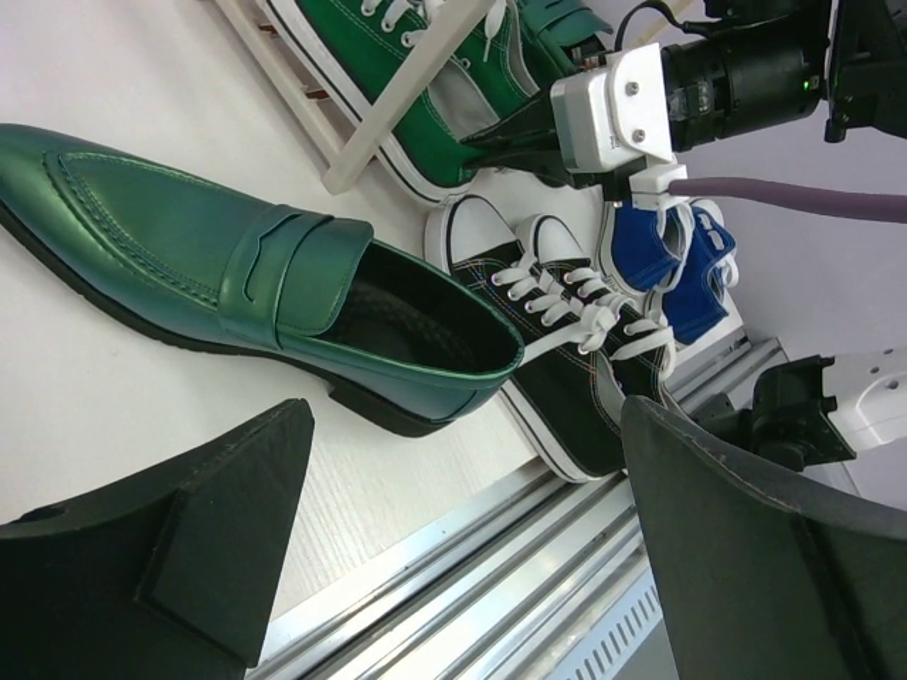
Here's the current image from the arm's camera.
If a ripple spread out evenly in all directions from the camera, which object would it pass second, the glossy dark green loafer or the black sneaker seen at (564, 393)?
the black sneaker
To make space for a caption beside the glossy dark green loafer, away from the black sneaker, should the image be padded on the left or right edge?
left
After releasing the black sneaker, which way in the camera image should the wrist move to get to the glossy dark green loafer, left or right?
left
Were the two exactly the same model, which would appear tinier in this gripper's view, the glossy dark green loafer or the black sneaker?
the black sneaker
In pixel coordinates with the origin at the top-left and y increasing downward, which has the smaller y value: the black sneaker or the glossy dark green loafer?
the glossy dark green loafer
Scanning this photo from top to bottom, which of the glossy dark green loafer or the black sneaker do you reach last?
the black sneaker
